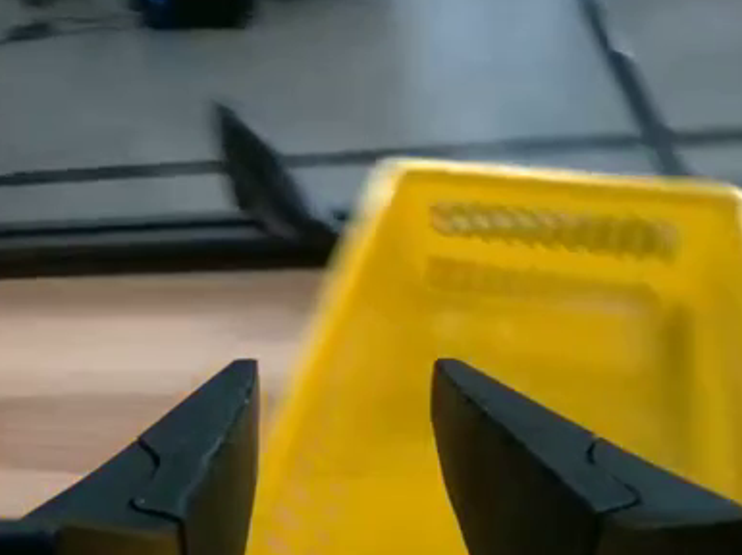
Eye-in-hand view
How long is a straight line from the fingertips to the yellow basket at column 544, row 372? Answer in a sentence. From the fingertips, the distance to the yellow basket at column 544, row 372 comes to 13.0 cm.
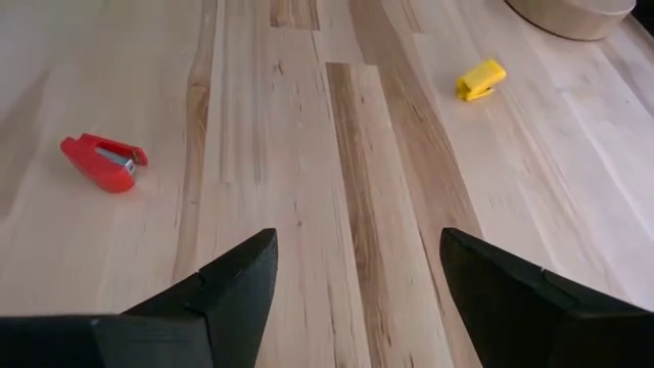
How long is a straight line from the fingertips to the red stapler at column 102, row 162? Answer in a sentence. From the fingertips, the distance to the red stapler at column 102, row 162 comes to 15.6 cm.
